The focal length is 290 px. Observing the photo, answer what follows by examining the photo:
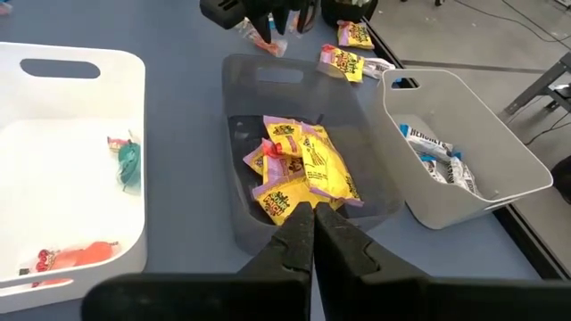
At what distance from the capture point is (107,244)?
0.221 meters

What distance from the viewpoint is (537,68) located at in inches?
114.47

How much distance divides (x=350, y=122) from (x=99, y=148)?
254mm

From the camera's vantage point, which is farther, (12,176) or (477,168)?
(477,168)

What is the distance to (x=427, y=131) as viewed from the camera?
0.435 meters

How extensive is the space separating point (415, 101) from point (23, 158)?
0.464 metres

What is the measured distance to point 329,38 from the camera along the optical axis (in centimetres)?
53.2

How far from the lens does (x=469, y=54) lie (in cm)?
268.1

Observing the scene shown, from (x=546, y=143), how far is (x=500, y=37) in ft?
5.601

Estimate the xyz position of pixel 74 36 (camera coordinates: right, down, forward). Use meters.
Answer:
(-0.271, -0.162, 0.366)

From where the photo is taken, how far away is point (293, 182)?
283mm

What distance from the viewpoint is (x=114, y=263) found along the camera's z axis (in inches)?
6.39

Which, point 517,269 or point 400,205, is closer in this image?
point 400,205

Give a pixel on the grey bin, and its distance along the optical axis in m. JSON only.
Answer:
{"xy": [357, 152], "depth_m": 0.303}

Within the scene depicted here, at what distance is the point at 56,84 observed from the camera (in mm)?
264

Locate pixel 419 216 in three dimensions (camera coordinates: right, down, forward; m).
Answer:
(0.148, 0.059, 0.325)

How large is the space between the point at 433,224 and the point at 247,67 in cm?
26.5

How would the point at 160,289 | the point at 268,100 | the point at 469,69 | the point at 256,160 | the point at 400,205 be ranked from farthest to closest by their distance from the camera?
the point at 469,69
the point at 268,100
the point at 256,160
the point at 400,205
the point at 160,289
